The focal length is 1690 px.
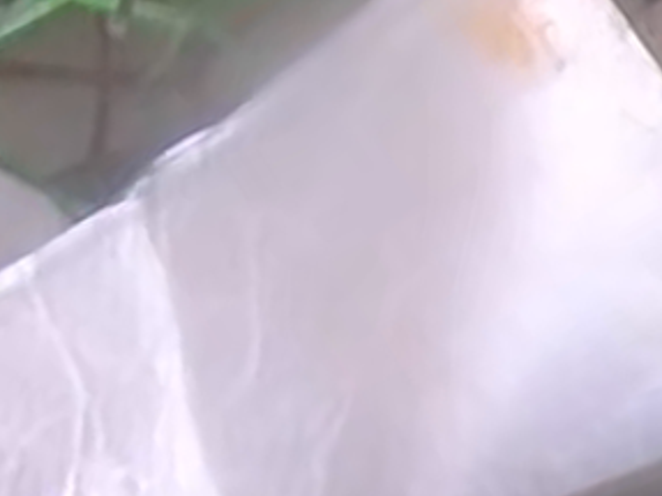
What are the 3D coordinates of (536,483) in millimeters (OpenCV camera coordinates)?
(73, 84, 614)

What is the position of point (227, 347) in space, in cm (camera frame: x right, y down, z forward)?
(-4.1, 3.9, 66.6)

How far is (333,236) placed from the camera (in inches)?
25.71

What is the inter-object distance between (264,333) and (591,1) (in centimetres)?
17.8

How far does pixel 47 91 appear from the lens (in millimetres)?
1194

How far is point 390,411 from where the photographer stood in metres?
0.629

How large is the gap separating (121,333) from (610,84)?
21.5 centimetres

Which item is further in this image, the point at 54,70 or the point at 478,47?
the point at 54,70

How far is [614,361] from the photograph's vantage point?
0.624 metres

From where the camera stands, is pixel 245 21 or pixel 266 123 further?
pixel 245 21

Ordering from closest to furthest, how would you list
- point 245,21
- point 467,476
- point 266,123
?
point 467,476
point 266,123
point 245,21

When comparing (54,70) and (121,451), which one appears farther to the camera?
(54,70)

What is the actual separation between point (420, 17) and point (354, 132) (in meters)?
0.051

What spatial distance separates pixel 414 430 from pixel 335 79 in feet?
0.465

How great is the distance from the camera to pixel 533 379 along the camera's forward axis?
0.619 m

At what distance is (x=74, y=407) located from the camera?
0.664 m

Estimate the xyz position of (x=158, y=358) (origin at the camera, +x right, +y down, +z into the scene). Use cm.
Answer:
(-6.9, 4.4, 67.1)

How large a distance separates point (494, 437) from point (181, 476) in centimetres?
12.4

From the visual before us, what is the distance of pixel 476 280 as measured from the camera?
623 millimetres

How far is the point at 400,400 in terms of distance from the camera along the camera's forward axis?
24.72 inches

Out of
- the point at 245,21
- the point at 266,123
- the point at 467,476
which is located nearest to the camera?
the point at 467,476

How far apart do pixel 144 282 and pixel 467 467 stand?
157 millimetres

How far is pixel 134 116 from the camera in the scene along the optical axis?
1210mm
